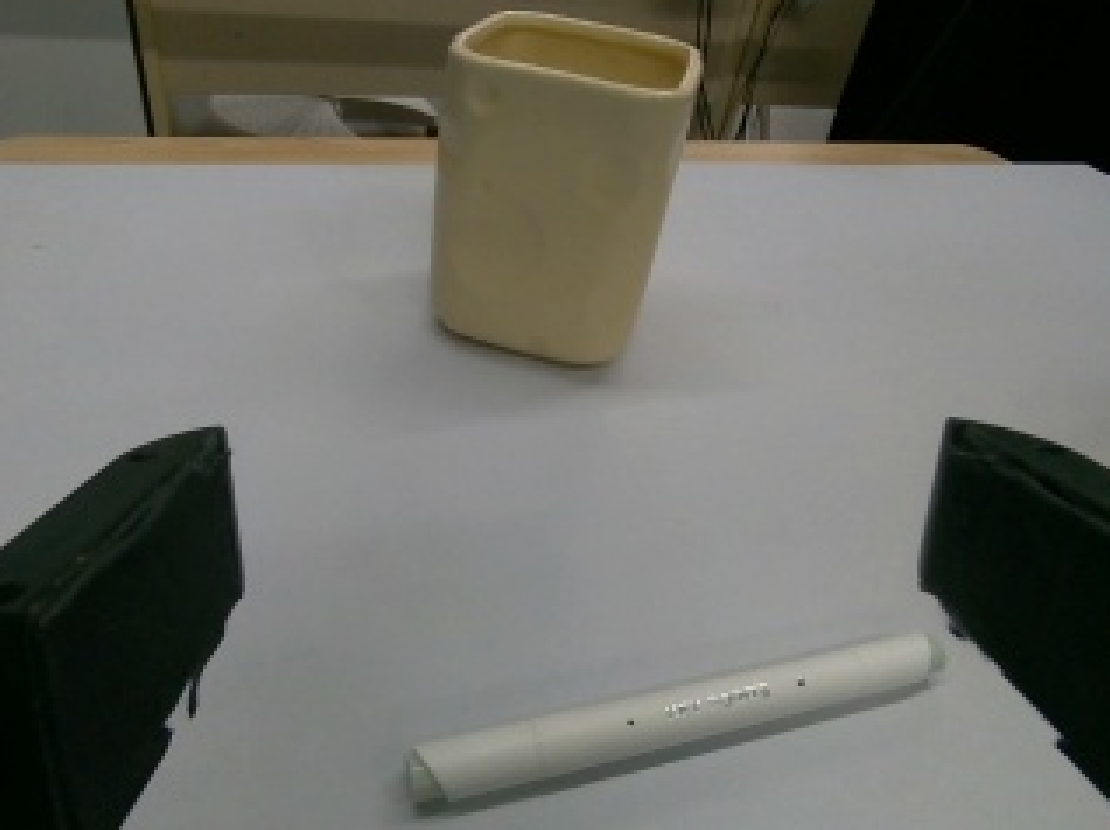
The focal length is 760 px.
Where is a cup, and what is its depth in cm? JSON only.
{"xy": [558, 180], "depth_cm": 25.2}
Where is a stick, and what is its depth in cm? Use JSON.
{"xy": [677, 712], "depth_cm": 18.2}
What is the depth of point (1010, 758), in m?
0.196
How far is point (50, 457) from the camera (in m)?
0.237
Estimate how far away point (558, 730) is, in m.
0.174
